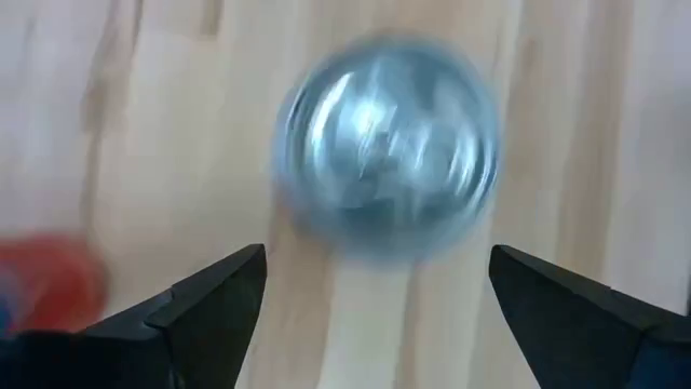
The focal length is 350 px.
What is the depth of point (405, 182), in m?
0.207
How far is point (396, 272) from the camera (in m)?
0.210
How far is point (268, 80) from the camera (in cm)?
20.2
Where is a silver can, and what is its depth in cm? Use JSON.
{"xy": [387, 142], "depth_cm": 20.5}
